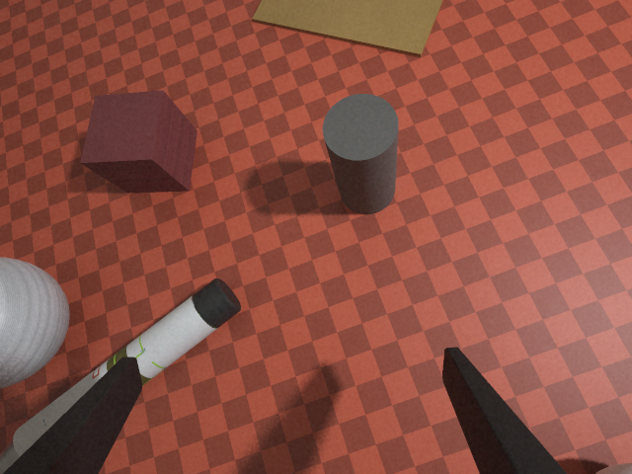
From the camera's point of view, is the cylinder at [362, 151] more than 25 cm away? no
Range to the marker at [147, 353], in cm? 17.0 cm, roughly.
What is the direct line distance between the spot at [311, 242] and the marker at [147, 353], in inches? Roughly 3.4 in.
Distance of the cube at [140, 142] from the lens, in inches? Around 7.1 in.
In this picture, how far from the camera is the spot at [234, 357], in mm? It's 182 mm away.
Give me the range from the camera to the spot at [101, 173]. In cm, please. The spot at [101, 173] sits about 19.3 cm away.
